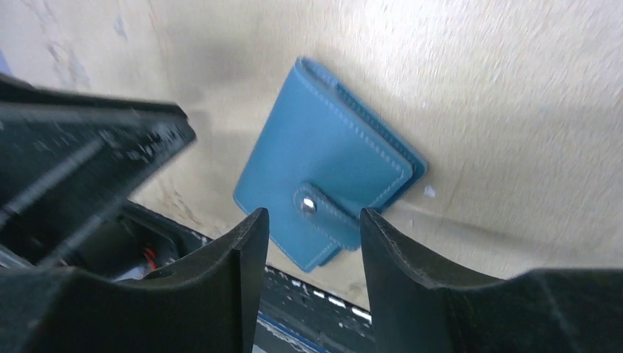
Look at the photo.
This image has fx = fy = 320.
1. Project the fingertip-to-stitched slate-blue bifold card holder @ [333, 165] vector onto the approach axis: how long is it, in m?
0.018 meters.
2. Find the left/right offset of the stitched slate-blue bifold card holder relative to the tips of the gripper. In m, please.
0.009 meters right.
